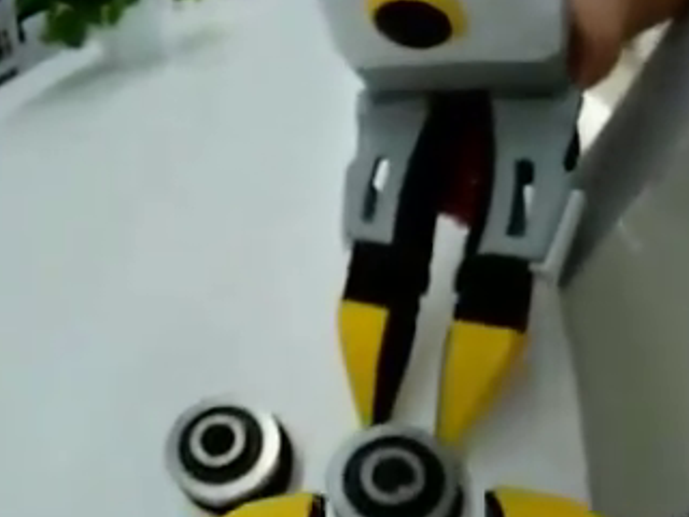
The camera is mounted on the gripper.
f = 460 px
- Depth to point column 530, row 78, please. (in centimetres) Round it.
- Roughly 13 cm
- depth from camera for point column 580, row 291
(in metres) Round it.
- Roughly 0.24 m
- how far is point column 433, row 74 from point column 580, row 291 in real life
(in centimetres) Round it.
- Roughly 17 cm
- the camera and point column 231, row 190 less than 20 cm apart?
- No
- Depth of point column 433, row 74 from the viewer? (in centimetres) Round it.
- Roughly 14 cm
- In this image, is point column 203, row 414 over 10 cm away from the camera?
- Yes
